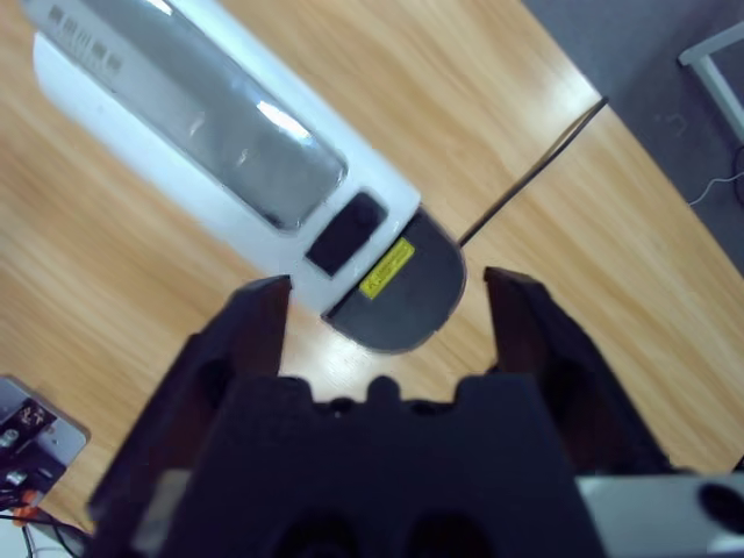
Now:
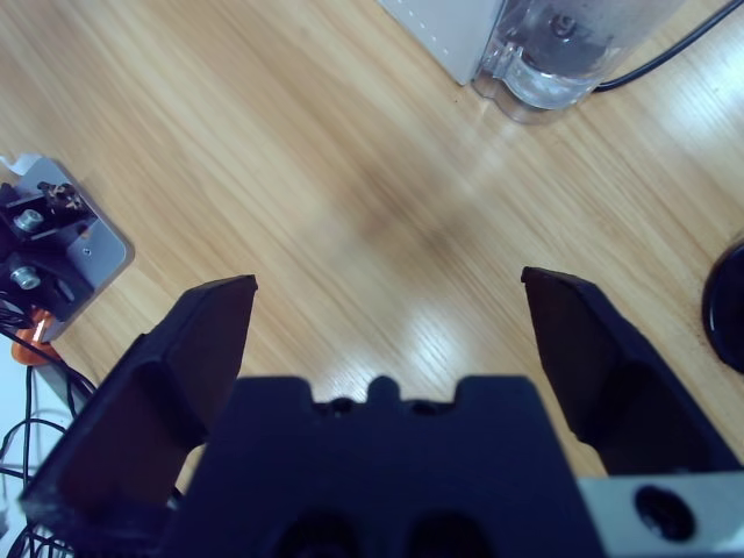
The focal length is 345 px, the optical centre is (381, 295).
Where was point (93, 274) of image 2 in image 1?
[63, 457]
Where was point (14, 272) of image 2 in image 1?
[8, 477]
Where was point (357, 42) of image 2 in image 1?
[238, 270]
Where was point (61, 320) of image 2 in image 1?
[43, 492]
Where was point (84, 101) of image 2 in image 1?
[24, 329]
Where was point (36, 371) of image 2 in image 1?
[29, 526]
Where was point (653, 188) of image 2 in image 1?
[440, 340]
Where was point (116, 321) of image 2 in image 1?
[86, 483]
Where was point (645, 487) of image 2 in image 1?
on the gripper
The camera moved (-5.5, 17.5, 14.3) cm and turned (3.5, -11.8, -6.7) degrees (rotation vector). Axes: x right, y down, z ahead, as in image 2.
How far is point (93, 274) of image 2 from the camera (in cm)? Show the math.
In image 1: (63, 457)
Lens distortion: too large to triangulate
Estimated depth ≈ 26.7 cm
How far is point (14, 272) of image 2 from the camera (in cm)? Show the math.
In image 1: (8, 477)
Lens distortion: too large to triangulate
Estimated depth ≈ 23.3 cm
